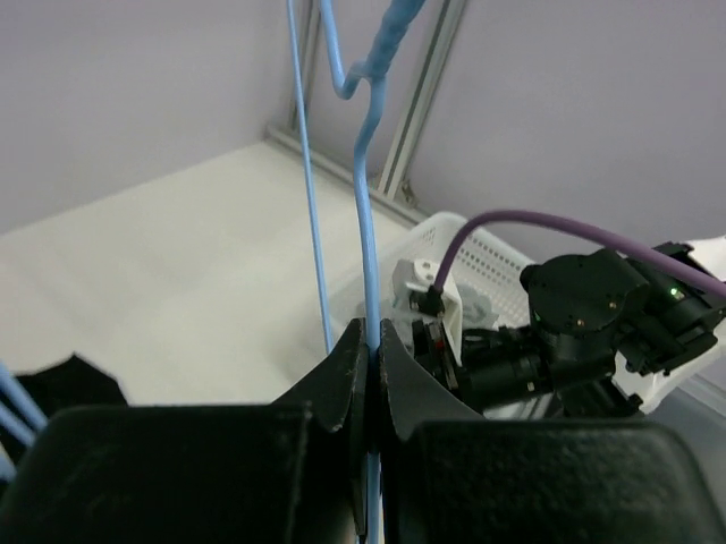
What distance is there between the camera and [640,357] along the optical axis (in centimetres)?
32.2

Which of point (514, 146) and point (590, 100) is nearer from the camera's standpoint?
point (590, 100)

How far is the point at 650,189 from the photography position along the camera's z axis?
2.147 ft

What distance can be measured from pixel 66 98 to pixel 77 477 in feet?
2.401

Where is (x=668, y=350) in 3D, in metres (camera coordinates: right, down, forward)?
(0.209, 0.055, 0.306)

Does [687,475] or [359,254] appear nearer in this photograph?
[687,475]

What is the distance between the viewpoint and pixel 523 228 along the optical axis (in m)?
0.804

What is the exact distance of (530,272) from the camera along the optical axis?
307 mm

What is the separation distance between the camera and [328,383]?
91 mm

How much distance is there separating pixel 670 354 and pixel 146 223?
2.337 feet

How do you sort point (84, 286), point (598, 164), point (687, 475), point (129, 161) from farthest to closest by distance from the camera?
1. point (129, 161)
2. point (598, 164)
3. point (84, 286)
4. point (687, 475)

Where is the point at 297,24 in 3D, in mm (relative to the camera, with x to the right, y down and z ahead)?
(-139, -485, 859)

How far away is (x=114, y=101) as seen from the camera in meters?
0.652

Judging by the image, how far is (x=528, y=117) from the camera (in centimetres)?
70.4

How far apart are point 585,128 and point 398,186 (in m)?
0.330

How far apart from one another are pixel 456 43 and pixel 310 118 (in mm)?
399

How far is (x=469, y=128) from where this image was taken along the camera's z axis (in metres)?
0.769

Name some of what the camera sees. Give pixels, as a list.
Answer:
- blue hanger [368,248]
